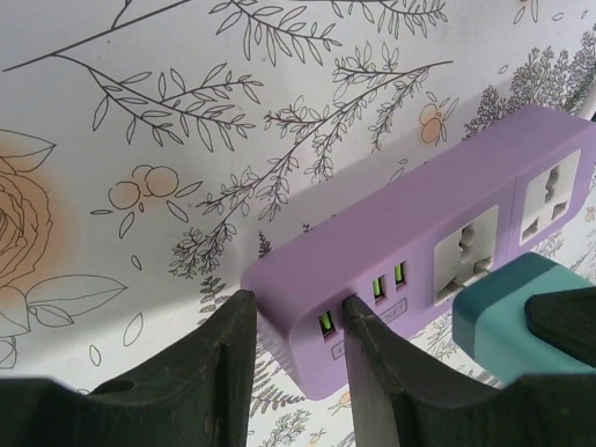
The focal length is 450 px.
Of the teal plug at pixel (503,317) and the spot at pixel (97,101), the camera is closer to the spot at pixel (97,101).
In camera coordinates, the spot at pixel (243,181) has a depth of 140 mm.
Of the pair the spot at pixel (56,63) and the spot at pixel (237,163), the one farther out is the spot at pixel (237,163).
Measured from the camera, the farther of the spot at pixel (228,24) and the spot at pixel (6,9) is the spot at pixel (228,24).
Measured from the camera, the spot at pixel (505,87) is 190 mm away.
